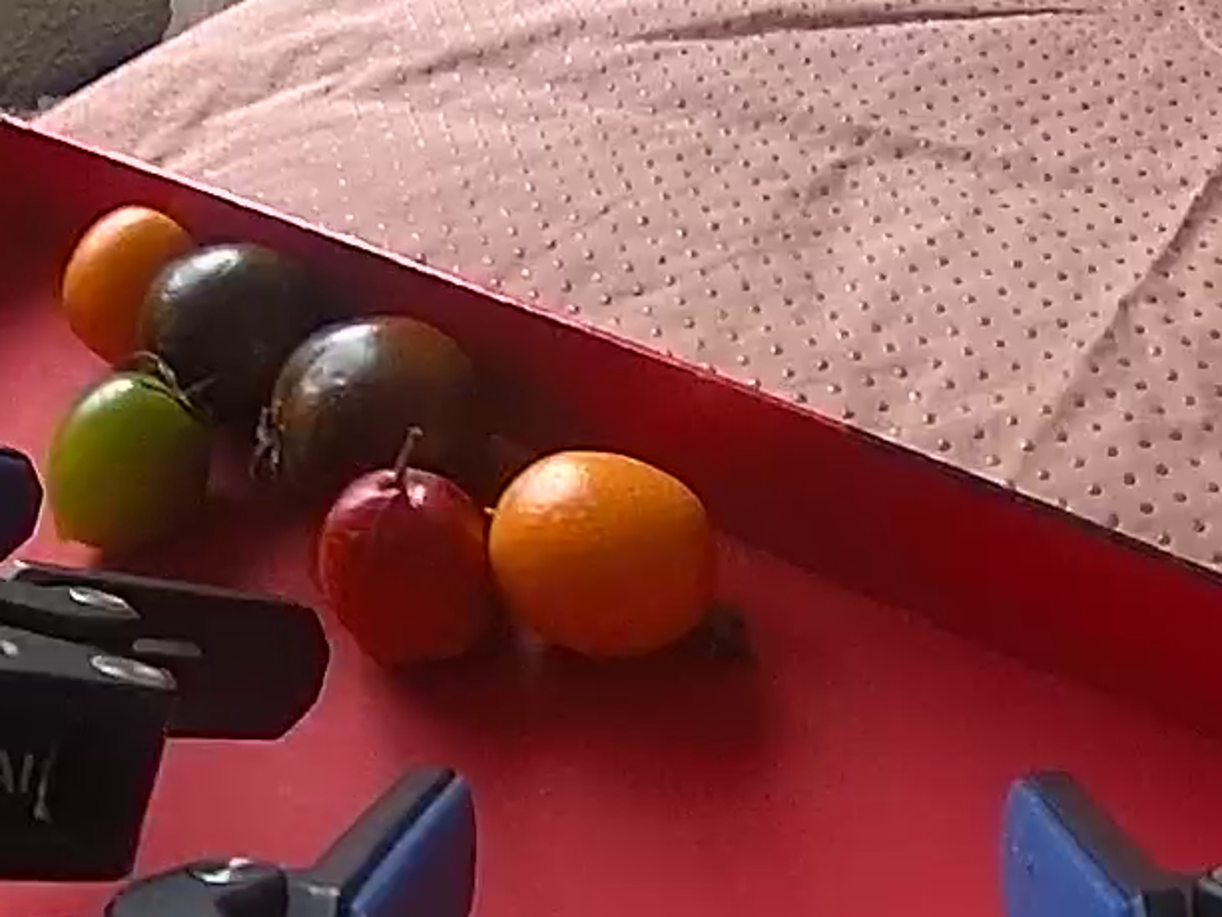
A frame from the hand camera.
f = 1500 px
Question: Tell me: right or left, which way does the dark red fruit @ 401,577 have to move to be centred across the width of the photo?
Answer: right

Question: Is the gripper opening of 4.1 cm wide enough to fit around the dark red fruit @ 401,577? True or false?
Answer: true

